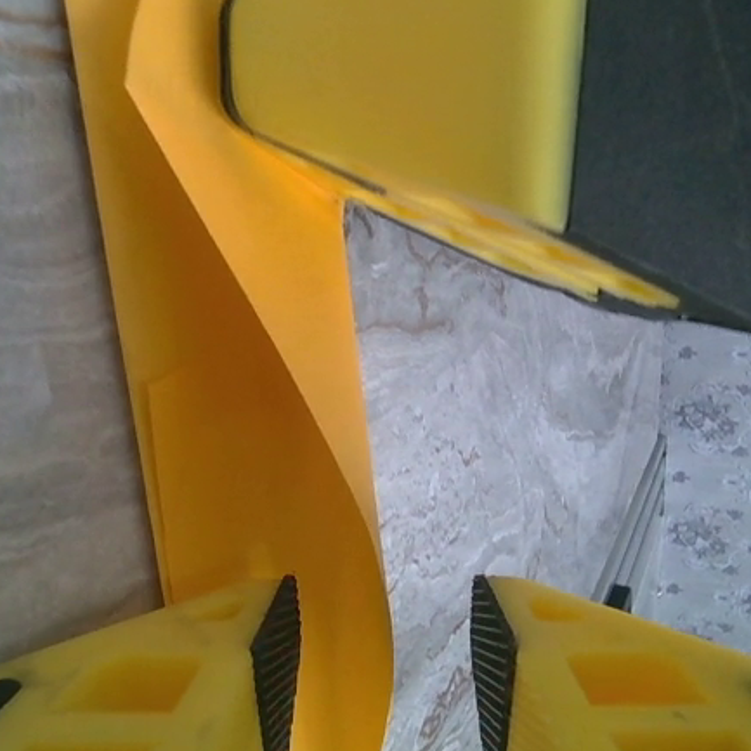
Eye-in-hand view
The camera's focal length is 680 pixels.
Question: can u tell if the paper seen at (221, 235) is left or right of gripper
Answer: Left

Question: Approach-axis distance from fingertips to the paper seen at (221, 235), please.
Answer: 1.3cm

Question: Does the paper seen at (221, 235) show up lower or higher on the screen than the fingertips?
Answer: Higher

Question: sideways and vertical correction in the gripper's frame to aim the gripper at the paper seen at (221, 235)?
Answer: 2.0cm to the left / 4.9cm up

